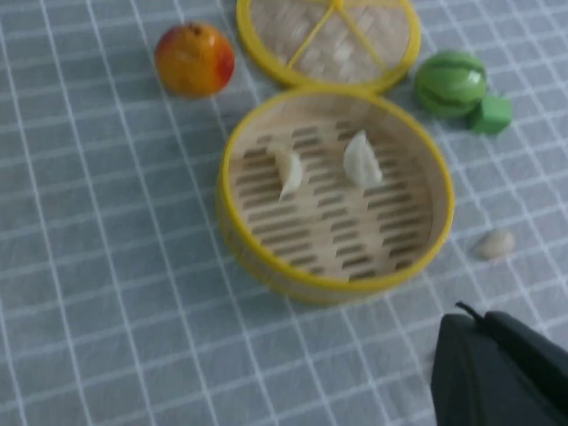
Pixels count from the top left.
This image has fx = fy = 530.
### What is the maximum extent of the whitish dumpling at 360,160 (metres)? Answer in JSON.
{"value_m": 0.050}

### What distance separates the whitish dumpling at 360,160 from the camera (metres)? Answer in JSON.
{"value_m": 0.510}

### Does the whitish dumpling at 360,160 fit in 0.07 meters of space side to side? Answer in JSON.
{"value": true}

